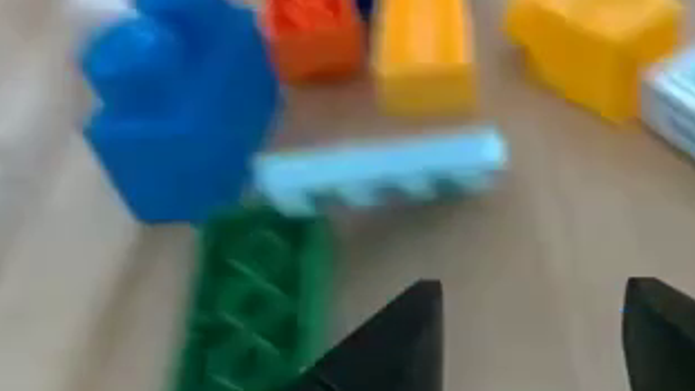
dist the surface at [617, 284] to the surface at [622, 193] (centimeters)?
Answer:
about 3.3 cm
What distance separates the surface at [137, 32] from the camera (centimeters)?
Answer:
about 20.5 cm
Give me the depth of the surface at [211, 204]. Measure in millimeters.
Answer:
about 225 mm
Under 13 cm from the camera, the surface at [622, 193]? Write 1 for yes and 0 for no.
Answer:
0
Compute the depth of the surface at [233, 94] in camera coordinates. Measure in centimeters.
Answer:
about 22.9 cm
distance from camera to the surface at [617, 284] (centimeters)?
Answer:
about 17.9 cm
